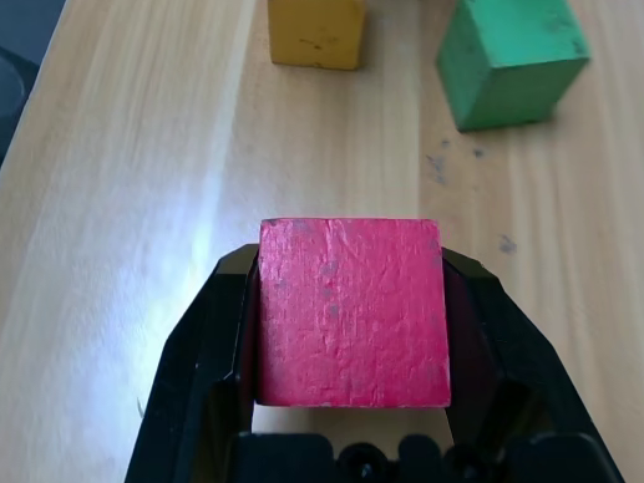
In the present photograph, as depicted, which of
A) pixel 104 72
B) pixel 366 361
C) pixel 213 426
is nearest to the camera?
pixel 213 426

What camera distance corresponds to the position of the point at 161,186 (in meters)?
0.183

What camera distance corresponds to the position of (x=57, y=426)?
0.505 ft

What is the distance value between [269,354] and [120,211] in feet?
0.341

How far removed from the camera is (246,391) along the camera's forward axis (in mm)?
91

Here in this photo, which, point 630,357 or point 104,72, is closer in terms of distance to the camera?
point 630,357

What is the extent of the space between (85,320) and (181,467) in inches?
4.58

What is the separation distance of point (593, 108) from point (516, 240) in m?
0.075

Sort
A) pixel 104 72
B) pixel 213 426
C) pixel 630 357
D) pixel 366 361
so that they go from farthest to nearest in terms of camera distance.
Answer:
pixel 104 72, pixel 630 357, pixel 366 361, pixel 213 426

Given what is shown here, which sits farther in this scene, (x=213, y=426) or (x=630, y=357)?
(x=630, y=357)

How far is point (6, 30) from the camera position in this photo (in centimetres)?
107.0

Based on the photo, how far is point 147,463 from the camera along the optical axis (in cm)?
6.8

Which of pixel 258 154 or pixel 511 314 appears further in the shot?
pixel 258 154

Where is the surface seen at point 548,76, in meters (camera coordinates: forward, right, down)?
(0.183, 0.083, -0.061)

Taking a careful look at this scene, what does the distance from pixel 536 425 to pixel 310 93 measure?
15.7cm

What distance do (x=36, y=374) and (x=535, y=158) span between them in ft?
0.664

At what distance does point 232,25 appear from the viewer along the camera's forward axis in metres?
0.207

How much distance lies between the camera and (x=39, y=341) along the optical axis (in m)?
0.162

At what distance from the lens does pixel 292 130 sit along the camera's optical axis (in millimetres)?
198

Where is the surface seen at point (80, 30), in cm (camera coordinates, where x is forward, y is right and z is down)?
(20.4, -10.3, -9.0)

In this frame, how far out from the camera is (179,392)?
78 mm

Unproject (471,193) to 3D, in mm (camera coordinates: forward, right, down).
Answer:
(196, 58, -19)

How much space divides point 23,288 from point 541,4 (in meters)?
0.216
